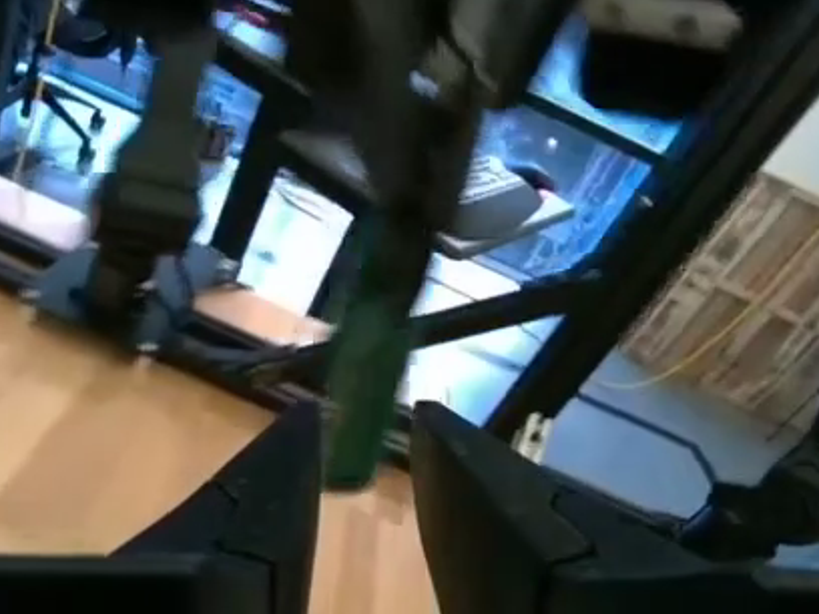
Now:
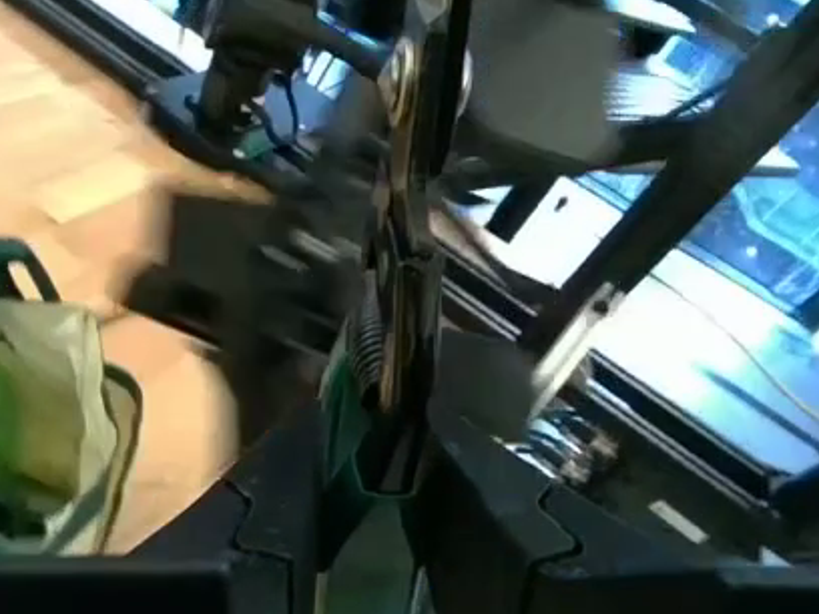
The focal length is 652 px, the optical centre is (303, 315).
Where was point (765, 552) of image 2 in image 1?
hidden
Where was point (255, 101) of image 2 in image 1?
[149, 283]
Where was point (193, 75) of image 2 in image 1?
[71, 259]
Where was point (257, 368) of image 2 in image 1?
moved
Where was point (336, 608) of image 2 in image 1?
moved
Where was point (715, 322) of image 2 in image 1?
hidden
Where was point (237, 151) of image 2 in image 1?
[143, 341]
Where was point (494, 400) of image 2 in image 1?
out of view
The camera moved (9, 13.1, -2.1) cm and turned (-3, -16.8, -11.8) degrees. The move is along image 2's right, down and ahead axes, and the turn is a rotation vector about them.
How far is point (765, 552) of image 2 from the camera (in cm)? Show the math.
Match in image 1: hidden, so can't triangulate
Estimated depth ~ 50.9 cm
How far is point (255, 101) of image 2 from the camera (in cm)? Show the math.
Match in image 1: (149, 283)
Lens distortion: small
Without the rotation = (149, 283) rotated by (3, 16.8, 11.8) degrees = (355, 239)
Parallax in y = 239 - 101 = 138 px
Pixels from centre = 239 - 315 = -76 px
Depth = (focal length * move down - pixels from centre * move ahead) / parallax = (652 * 13.1 - (-76) * (-2.1)) / 138 = (8541.2 - 159.6) / 138 = 8381.6 / 138 = 60.7 cm
